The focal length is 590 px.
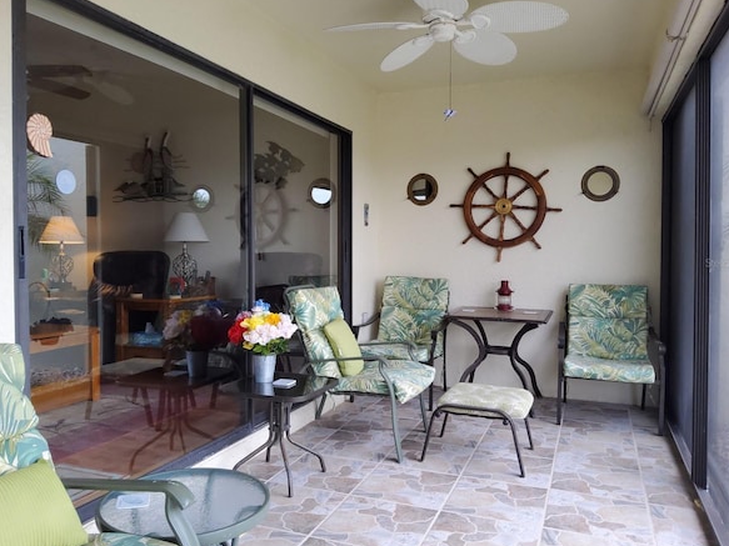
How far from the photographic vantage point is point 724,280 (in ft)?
8.54

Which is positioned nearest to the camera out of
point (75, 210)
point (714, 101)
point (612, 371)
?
point (75, 210)

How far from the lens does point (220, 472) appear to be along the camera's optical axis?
205cm

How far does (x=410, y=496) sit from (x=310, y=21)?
9.17 feet

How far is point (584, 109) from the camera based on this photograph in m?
4.73

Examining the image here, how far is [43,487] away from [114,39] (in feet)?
6.12

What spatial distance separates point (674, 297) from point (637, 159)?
111 cm

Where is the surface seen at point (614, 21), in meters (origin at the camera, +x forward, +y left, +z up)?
(3.62, -1.52, 1.53)

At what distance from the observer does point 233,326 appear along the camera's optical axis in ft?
10.3

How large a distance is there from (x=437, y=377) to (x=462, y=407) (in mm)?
1892

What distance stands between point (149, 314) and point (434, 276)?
9.45 feet

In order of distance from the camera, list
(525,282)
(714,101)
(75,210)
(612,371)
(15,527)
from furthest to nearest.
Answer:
(525,282), (612,371), (714,101), (75,210), (15,527)

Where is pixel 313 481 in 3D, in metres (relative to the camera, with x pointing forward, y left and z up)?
(3.08, 0.27, -1.08)

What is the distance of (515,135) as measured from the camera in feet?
16.1

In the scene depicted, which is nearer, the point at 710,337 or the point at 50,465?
the point at 50,465

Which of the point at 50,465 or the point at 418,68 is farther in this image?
the point at 418,68

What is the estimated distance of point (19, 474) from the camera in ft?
5.13

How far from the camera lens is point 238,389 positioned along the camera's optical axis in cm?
301

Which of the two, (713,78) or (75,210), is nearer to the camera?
(75,210)

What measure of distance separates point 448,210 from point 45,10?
3.55 meters

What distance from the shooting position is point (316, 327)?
12.0 feet

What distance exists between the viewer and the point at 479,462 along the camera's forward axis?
3350 millimetres

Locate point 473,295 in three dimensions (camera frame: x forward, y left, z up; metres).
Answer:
(5.07, -0.93, -0.19)
